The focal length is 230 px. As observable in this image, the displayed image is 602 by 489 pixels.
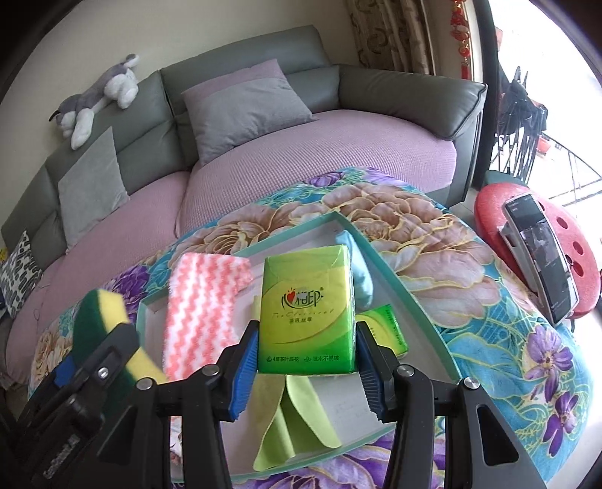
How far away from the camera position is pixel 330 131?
56.2 cm

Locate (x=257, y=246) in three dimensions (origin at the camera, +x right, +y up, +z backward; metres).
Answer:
(-0.057, 0.023, -0.272)

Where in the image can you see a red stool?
[564,241]

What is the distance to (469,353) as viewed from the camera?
154 mm

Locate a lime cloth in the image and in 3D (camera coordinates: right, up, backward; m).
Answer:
(294, 421), at (-0.009, -0.124, -0.154)

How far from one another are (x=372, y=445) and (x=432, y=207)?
301 millimetres

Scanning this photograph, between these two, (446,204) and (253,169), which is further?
(446,204)

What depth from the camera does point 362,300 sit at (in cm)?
19.2

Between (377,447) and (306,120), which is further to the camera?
(306,120)

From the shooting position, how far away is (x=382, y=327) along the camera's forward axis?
0.582 feet

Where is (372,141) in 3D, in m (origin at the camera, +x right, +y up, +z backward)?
(0.167, 0.307, -0.498)

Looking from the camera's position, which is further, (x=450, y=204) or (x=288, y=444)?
(x=450, y=204)

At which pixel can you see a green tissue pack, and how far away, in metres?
(309, 312), 0.105 metres

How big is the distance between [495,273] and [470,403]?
210 millimetres

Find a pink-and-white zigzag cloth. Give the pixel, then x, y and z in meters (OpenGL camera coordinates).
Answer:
(203,305), at (-0.105, -0.041, -0.221)

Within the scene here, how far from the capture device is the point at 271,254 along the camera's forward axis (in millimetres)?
283

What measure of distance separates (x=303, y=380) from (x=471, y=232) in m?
0.273

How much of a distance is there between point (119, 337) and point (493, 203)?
48.8cm

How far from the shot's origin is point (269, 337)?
105 mm

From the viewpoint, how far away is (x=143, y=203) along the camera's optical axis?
1.910 ft

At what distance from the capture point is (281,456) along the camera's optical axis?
0.436ft
